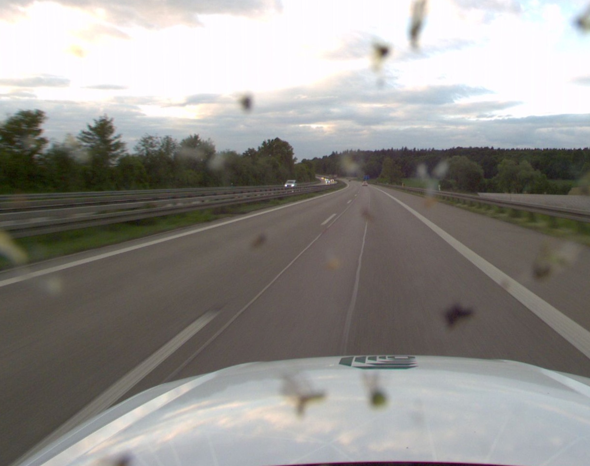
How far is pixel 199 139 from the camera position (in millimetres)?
80010

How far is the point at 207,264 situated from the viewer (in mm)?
9182

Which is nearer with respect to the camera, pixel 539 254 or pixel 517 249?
pixel 539 254

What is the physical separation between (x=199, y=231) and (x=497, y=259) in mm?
9531

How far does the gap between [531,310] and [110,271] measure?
6.78 meters

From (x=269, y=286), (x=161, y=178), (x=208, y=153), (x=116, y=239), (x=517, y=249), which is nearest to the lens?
(x=269, y=286)

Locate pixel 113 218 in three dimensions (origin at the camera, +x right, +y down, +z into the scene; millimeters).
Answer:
(-5138, -498, 14741)

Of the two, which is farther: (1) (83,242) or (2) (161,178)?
(2) (161,178)

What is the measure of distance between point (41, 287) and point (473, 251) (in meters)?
7.57

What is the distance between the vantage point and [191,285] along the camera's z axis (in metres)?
7.40

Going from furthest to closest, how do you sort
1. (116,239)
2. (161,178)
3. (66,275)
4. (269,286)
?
(161,178)
(116,239)
(66,275)
(269,286)

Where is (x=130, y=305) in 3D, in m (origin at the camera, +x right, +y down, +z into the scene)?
(-1.96, 0.85, 6.33)

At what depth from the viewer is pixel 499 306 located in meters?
5.34

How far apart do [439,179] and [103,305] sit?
34396 mm

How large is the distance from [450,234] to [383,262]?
189 inches

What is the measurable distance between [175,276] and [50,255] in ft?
14.4

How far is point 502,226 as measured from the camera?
14.1 metres

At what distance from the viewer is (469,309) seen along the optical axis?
5.26 m

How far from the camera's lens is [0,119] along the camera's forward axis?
1559 inches

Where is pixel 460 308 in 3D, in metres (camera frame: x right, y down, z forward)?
(1.97, 0.88, 5.35)

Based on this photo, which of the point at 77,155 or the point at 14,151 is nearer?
the point at 14,151

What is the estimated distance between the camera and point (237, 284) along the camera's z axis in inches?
287

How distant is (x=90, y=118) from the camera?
51872mm
